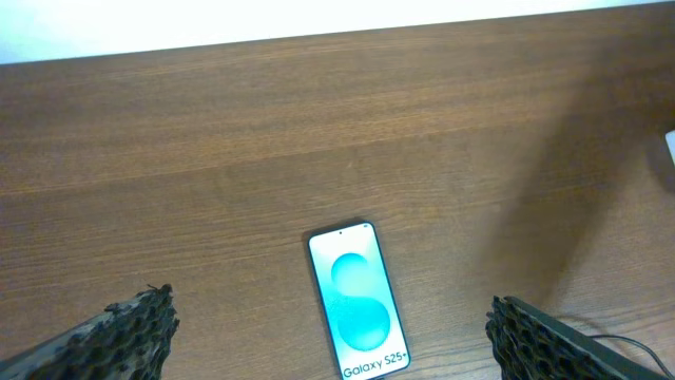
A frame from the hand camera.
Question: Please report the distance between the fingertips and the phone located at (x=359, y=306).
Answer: about 11.1 inches

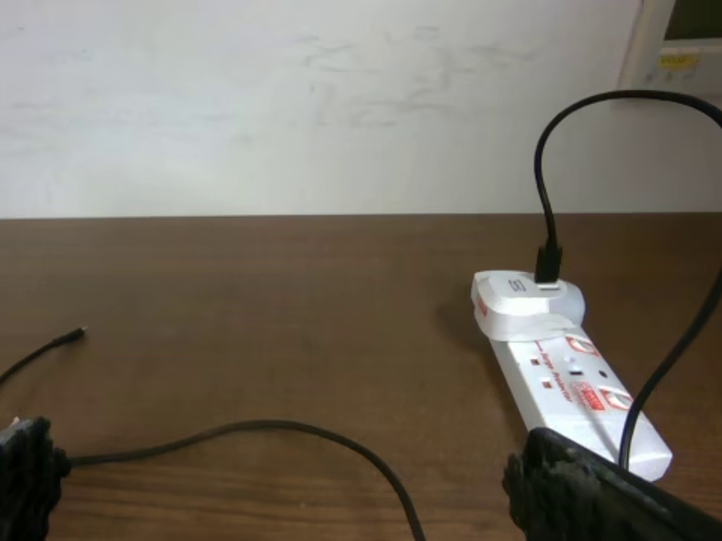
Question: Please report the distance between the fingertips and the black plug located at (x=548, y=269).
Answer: about 12.4 inches

